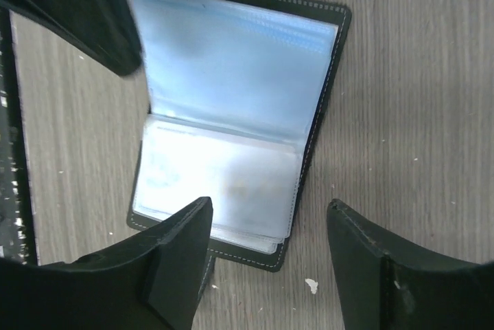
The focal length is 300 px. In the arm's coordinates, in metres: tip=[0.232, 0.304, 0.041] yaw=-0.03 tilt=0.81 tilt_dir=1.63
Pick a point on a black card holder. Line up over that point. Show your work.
Black card holder: pixel (333, 14)
Spot straight below the gripper: (270, 198)
Error right in the picture ≈ 0.034 m
Error up in the picture ≈ 0.103 m
Picture right, in the arm's axes = (cos(yaw), sin(yaw)) = (cos(-0.03), sin(-0.03)) = (1.000, -0.030)
Picture up, in the arm's axes = (-sin(yaw), cos(yaw)) = (0.030, 1.000)
Move = error right × picture right + error up × picture up = 0.034 × (1.000, -0.030) + 0.103 × (0.030, 1.000) = (0.037, 0.102) m
Target = tip + move = (0.232, 0.304) + (0.037, 0.102) = (0.269, 0.406) m
Length of the move = √(0.037² + 0.102²) = 0.109 m
Lined up before moving (within 0.02 m)? 0.109 ≥ 0.02, so no
